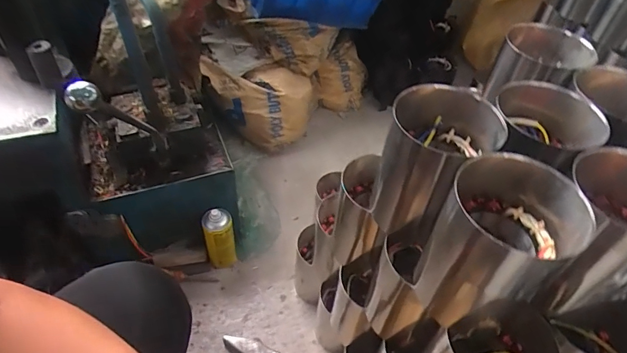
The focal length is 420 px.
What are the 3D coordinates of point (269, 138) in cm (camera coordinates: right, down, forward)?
(-13.0, -11.2, 124.3)

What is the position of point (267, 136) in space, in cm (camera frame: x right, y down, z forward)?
(-13.5, -11.8, 123.8)

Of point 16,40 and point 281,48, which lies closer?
point 16,40

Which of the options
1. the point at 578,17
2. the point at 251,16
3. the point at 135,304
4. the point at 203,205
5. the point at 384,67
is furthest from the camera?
the point at 384,67

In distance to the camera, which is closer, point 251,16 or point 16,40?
point 16,40

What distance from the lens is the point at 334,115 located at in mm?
1449

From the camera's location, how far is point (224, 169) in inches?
35.45

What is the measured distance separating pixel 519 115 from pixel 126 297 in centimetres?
52.8

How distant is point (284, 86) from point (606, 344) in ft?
3.13

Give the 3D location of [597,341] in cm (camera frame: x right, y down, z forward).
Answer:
(35.6, 20.7, 52.7)

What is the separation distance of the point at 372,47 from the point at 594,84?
3.168ft

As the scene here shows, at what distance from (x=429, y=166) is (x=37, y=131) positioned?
60.1 cm

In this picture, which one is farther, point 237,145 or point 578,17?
point 237,145

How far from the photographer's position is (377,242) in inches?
25.24

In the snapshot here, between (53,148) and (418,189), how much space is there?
621 millimetres

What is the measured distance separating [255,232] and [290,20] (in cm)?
59.3

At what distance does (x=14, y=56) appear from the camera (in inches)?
28.16

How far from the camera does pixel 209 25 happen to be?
1.16 metres

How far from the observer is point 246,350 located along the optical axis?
85.8cm

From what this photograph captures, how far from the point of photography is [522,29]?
0.64 m

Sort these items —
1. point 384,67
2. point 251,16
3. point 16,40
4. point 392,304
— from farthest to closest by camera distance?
1. point 384,67
2. point 251,16
3. point 16,40
4. point 392,304

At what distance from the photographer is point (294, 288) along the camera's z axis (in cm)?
98.5

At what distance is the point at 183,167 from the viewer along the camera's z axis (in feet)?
2.92
